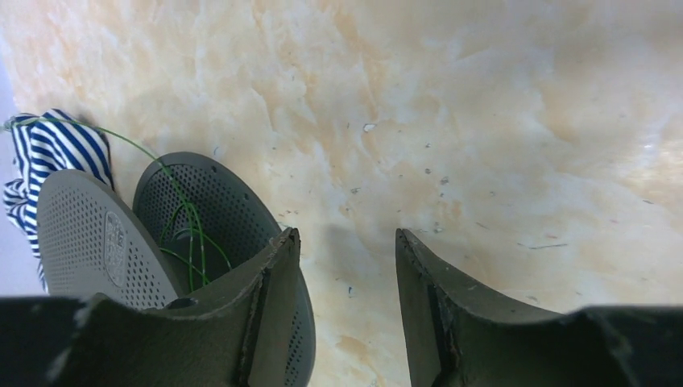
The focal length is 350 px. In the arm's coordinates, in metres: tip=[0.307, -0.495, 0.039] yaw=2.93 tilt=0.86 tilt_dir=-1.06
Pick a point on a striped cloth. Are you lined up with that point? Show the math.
Striped cloth: pixel (55, 145)
Where the gripper would land if it went straight down: (370, 227)
Error right in the image ~ -0.269 m
Error up in the image ~ 0.021 m
Image right, in the arm's axes = (cos(yaw), sin(yaw)) = (cos(2.93), sin(2.93)) = (-0.978, 0.210)
Image up, in the arm's axes = (-sin(yaw), cos(yaw)) = (-0.210, -0.978)
Move = error right * image right + error up * image up = -0.269 * (-0.978, 0.210) + 0.021 * (-0.210, -0.978) = (0.259, -0.077) m
Target = tip + move = (0.307, -0.495) + (0.259, -0.077) = (0.566, -0.572) m
Length of the move = sqrt(0.259**2 + (-0.077)**2) = 0.270 m
Lined up (within 0.02 m)? 0.270 >= 0.02, so no
